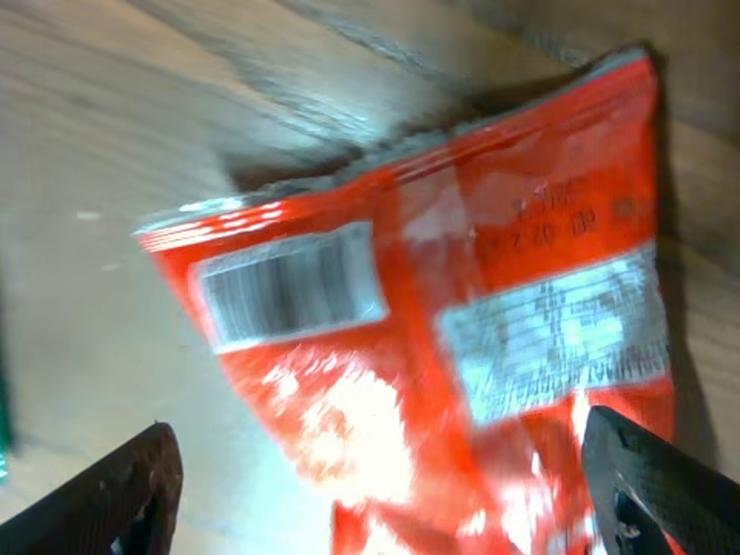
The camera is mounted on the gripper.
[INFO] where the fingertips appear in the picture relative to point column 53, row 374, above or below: below
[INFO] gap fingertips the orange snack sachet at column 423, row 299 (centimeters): 3.9
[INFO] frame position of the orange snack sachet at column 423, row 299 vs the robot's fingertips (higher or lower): higher
